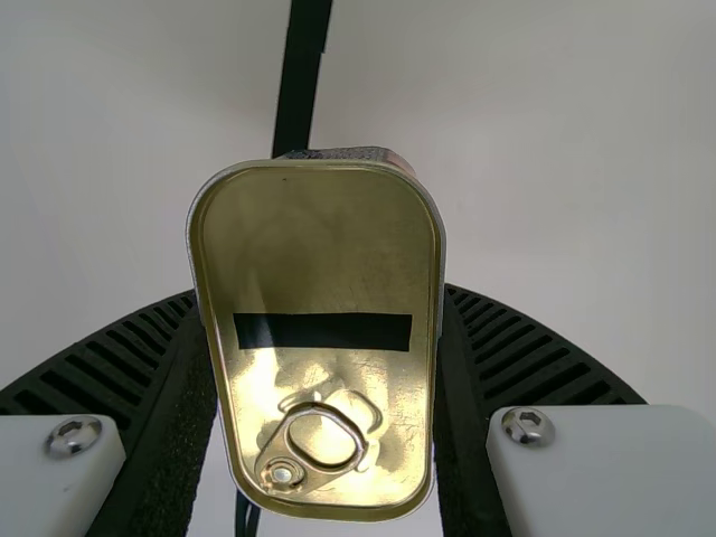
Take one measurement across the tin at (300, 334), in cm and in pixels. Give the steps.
True size ≈ 5.4 cm
Opposite edges: (206, 334), (440, 334)
Size in pixels = 440 − 206 = 234 px
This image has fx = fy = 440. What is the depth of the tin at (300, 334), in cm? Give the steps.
Depth = focal length × true size ÷ size in pixels = 440 × 5.4 ÷ 234 = 10.2 cm
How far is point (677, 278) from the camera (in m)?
0.250
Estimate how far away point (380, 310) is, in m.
0.099
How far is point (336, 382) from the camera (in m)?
0.104
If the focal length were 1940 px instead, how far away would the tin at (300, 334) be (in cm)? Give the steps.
Depth = focal length × true size ÷ size in pixels = 1940 × 5.4 ÷ 234 = 44.8 cm
